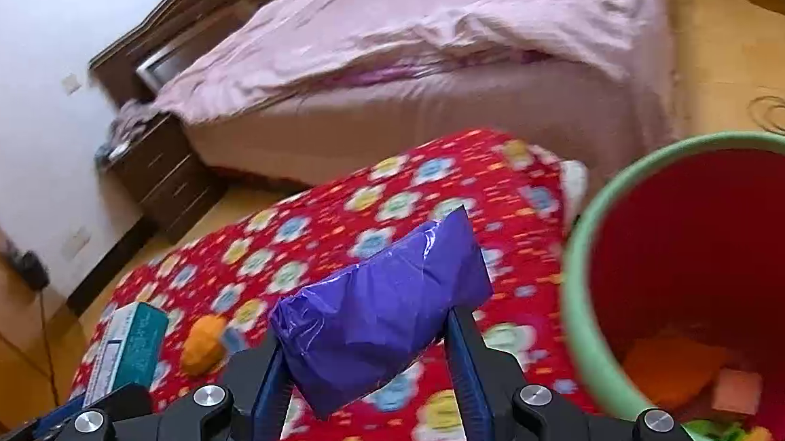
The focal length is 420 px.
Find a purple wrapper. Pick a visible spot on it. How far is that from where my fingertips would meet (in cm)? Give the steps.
Where the fingertips would meet: pixel (380, 323), depth ≈ 12.9 cm
Purple wrapper: pixel (354, 329), depth ≈ 9.9 cm
Ahead = object depth - fingertip depth = 9.9 - 12.9 = -3.0 cm
Right of the fingertips ≈ -0.7 cm
Down from the fingertips ≈ -0.7 cm
Straight-line distance = sqrt(ahead^2 + right^2 + down^2) = sqrt((-3.0)^2 + (-0.7)^2 + (-0.7)^2) = 3.2 cm
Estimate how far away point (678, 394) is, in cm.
30.1
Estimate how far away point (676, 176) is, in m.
0.265
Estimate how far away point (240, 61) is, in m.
1.813
